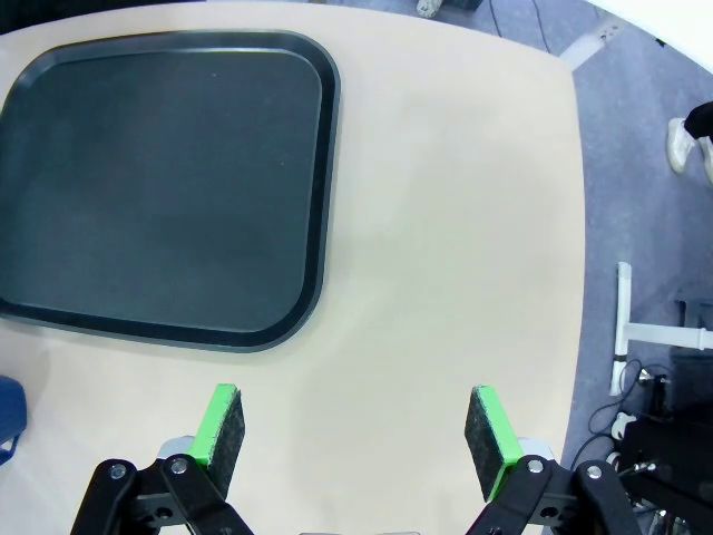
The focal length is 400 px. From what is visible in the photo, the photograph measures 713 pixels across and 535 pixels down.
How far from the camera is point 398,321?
0.32 meters

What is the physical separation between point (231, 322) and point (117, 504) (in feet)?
0.74

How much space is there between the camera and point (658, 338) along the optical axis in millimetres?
1060

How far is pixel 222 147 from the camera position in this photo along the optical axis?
0.30m

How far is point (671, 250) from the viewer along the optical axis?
1.33 m

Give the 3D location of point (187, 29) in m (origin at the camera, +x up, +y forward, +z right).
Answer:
(0.233, 0.304, -0.159)

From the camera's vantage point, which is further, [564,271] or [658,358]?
[658,358]

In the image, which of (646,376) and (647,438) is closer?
(647,438)

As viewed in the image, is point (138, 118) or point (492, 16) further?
point (492, 16)

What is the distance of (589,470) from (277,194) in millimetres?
276

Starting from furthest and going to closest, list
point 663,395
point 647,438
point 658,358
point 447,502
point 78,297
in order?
1. point 658,358
2. point 663,395
3. point 647,438
4. point 447,502
5. point 78,297

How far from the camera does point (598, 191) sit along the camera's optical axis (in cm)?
128.6

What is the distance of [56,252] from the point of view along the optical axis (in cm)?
28.0

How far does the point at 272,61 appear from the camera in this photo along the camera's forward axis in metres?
0.31

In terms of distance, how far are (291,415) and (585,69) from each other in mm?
1708

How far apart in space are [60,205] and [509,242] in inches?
15.54

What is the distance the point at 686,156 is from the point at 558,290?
1707mm

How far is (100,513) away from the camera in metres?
0.07

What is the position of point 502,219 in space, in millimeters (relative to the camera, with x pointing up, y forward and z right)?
(51, 328, 125)

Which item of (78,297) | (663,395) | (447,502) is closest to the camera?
(78,297)

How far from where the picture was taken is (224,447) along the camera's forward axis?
0.11 m

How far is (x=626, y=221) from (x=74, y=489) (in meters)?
1.71

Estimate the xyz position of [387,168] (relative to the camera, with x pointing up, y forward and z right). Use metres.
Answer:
(0.089, 0.319, 0.024)
